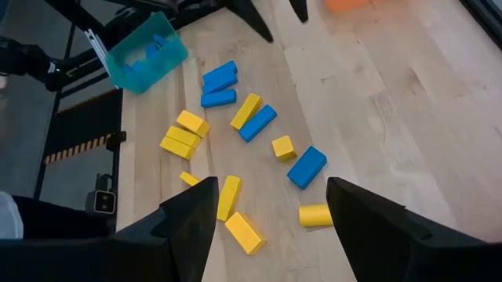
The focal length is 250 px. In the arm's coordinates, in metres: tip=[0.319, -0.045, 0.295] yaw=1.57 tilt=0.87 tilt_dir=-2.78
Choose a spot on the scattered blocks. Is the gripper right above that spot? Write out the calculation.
Scattered blocks: at (237, 118)
Spot straight below the gripper: (339, 237)
Gap right in the picture ≈ -0.153 m
Gap up in the picture ≈ 0.212 m
Picture right, in the arm's axes = (cos(yaw), sin(yaw)) = (cos(1.57), sin(1.57)) = (0.001, 1.000)
Picture up, in the arm's axes = (-sin(yaw), cos(yaw)) = (-1.000, 0.001)
Move = gap right × picture right + gap up × picture up = -0.153 × (0.001, 1.000) + 0.212 × (-1.000, 0.001) = (-0.212, -0.153) m
Target = tip + move = (0.319, -0.045) + (-0.212, -0.153) = (0.107, -0.198) m
Distance to move = √((-0.212)² + (-0.153)²) = 0.261 m
Lined up (within 0.02 m)? 0.261 ≥ 0.02, so no
